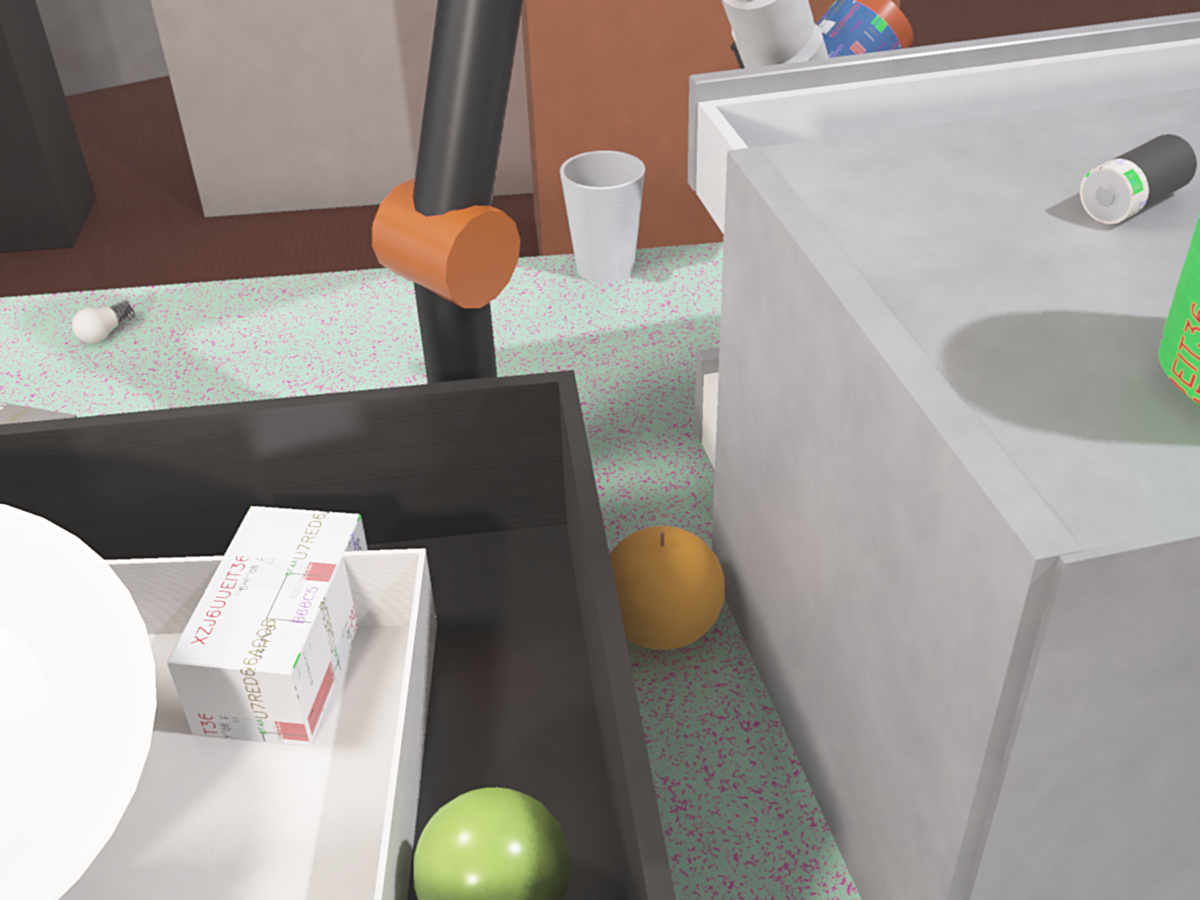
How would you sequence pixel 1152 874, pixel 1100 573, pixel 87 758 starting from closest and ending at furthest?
pixel 1100 573 → pixel 1152 874 → pixel 87 758

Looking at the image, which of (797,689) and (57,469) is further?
(57,469)

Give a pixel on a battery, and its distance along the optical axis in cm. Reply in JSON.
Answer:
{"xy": [1138, 178], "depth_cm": 53.9}

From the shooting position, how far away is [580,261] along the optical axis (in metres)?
1.08

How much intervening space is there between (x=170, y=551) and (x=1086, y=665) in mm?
584

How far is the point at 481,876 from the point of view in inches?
21.87

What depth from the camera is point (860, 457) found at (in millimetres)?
518

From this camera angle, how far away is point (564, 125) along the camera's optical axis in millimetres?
2069

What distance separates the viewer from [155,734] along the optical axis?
0.70m

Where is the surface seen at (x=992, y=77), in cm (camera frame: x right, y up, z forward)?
(24.3, 23.1, 77.4)

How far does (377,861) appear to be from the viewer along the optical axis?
0.63m

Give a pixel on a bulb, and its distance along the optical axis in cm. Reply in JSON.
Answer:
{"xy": [101, 321], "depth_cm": 101.4}

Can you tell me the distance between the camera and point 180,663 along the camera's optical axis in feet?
2.17

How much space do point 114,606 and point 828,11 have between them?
27.88 inches

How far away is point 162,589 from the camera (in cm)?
73.8

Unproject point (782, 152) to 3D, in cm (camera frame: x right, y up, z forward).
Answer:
(9.1, 14.8, 61.9)

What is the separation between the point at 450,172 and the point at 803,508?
0.29m

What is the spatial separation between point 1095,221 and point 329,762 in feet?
1.56

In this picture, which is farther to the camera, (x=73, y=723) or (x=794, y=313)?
(x=73, y=723)
